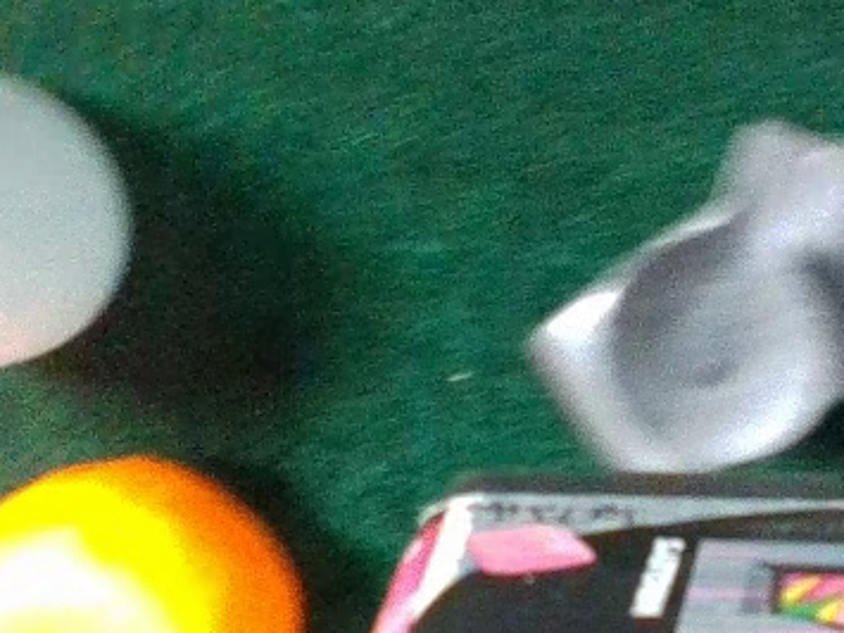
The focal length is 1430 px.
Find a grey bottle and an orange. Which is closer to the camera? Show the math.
Grey bottle: pixel (752, 301), depth ≈ 23.1 cm
Orange: pixel (110, 617), depth ≈ 30.2 cm
Compare the depths: 23.1 < 30.2
Answer: grey bottle
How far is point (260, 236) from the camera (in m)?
0.342
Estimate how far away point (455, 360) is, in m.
0.339
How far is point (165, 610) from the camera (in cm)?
30.0
